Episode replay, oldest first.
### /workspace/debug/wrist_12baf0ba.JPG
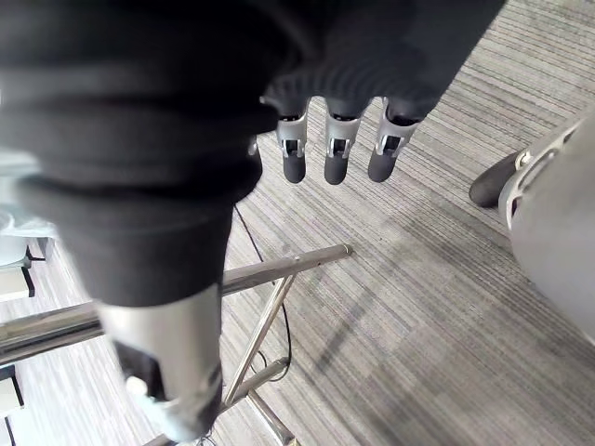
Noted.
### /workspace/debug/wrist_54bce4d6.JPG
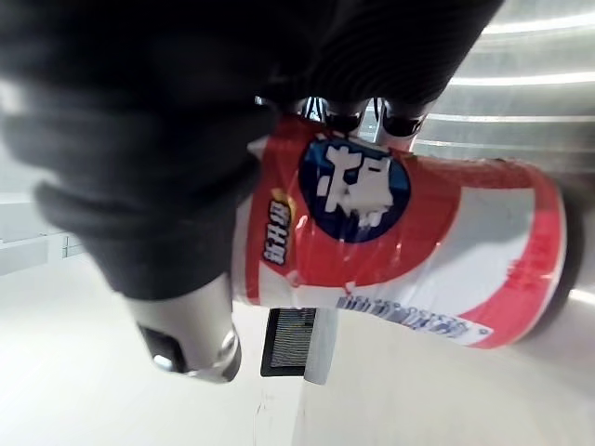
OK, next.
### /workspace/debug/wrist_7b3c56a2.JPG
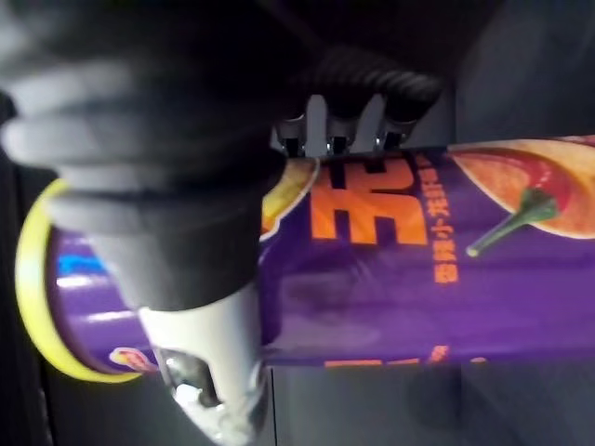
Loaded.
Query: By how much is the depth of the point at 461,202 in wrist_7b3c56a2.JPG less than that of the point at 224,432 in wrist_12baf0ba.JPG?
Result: 32.2 inches
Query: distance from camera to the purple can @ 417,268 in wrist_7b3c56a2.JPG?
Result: 3.0 inches
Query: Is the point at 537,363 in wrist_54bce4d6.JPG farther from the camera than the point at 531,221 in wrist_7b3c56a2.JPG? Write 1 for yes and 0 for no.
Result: 1
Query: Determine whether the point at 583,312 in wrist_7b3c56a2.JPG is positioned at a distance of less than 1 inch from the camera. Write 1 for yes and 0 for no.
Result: 0
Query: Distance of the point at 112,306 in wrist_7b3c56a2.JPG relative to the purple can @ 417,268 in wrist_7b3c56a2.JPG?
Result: 3.5 inches
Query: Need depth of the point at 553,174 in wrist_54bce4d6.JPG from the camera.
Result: 4.4 inches
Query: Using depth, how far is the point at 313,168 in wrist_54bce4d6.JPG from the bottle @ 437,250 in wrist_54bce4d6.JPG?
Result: 1.7 inches
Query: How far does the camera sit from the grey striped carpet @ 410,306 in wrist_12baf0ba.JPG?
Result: 23.5 inches
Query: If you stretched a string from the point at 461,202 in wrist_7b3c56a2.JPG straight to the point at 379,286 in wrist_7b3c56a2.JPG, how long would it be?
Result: 1.3 inches
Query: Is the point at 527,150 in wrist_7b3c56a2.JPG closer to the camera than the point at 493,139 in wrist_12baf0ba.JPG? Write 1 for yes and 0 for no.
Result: 1
